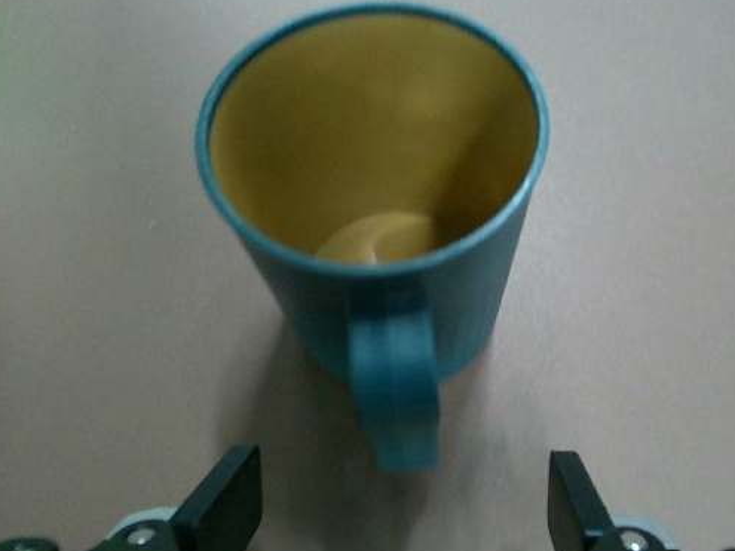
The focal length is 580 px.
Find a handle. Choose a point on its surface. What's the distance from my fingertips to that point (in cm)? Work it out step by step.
Where the fingertips would meet: at (405, 488), depth ≈ 16.4 cm
Handle: at (395, 407), depth ≈ 11.8 cm
Ahead = object depth - fingertip depth = 11.8 - 16.4 = -4.6 cm
Right of the fingertips ≈ 0.1 cm
Down from the fingertips ≈ -3.4 cm
Straight-line distance = √(ahead² + right² + down²) = √((-4.6)² + 0.1² + (-3.4)²) = 5.7 cm
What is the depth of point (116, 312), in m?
0.212
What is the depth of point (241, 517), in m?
0.139
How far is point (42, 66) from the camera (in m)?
0.273
